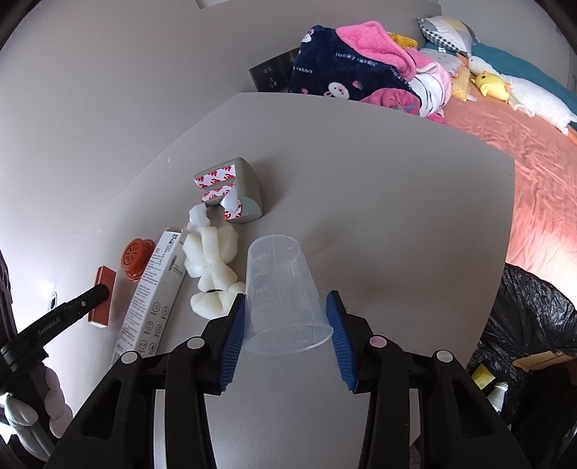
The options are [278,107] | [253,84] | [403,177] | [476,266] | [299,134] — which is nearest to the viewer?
[476,266]

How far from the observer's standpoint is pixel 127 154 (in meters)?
0.31

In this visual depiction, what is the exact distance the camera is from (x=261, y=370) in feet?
0.42

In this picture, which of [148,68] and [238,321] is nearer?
[238,321]

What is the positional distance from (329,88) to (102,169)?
44.6 centimetres

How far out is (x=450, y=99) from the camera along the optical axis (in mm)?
668

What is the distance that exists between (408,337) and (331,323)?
0.06 metres

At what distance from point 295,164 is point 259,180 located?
0.04 metres

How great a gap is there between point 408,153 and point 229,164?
172mm

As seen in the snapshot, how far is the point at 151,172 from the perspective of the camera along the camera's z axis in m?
0.33

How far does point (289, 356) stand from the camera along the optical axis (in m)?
0.13

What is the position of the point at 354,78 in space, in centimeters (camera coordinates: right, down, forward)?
(12.6, -30.2, 35.4)

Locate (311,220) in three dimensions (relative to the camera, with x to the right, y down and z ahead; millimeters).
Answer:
(18, -11, 181)

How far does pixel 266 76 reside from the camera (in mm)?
434

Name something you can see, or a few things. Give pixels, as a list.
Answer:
- clear plastic measuring cup (283,293)

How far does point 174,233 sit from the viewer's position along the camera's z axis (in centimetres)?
18.1

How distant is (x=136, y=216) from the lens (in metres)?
0.27

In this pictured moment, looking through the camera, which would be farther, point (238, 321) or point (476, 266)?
point (476, 266)
